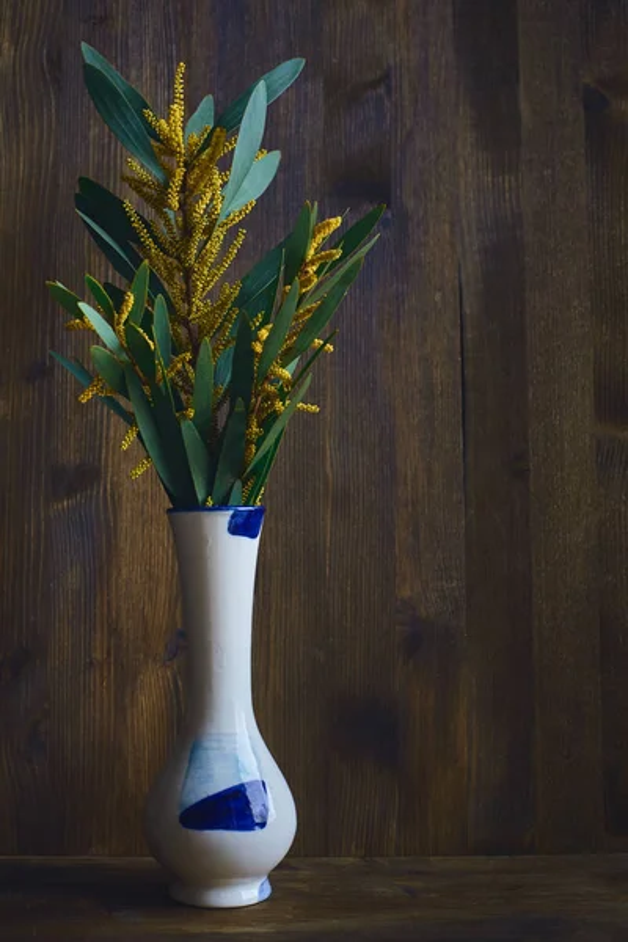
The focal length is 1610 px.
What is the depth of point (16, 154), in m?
1.194
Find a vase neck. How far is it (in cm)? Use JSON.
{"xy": [219, 611], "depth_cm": 98.8}
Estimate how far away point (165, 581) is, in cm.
116.2
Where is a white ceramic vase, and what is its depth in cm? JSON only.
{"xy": [220, 727], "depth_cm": 97.8}
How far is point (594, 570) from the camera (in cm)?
118.0
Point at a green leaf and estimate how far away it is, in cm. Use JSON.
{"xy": [245, 146], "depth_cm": 101.1}
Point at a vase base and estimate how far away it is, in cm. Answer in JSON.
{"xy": [222, 894], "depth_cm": 97.4}
